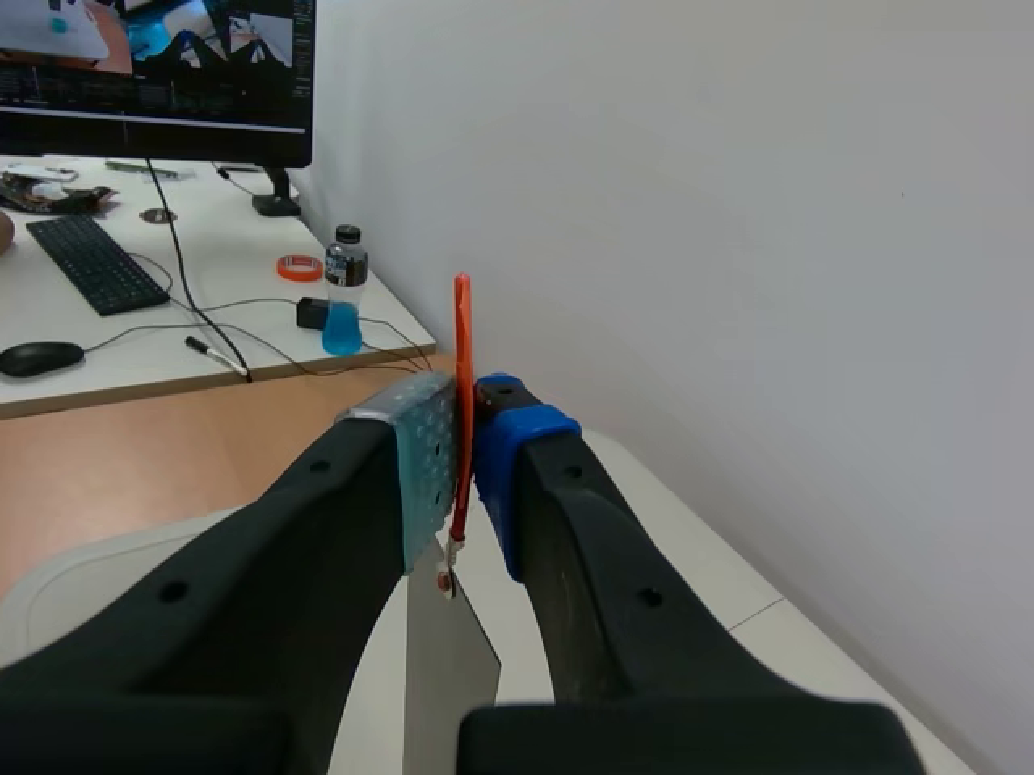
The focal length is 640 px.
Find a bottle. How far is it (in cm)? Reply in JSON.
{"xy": [346, 265], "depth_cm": 99.7}
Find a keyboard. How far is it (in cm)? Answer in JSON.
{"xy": [117, 286], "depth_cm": 108.3}
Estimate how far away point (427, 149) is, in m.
1.13
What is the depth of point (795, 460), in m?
0.66
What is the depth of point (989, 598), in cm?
53.4
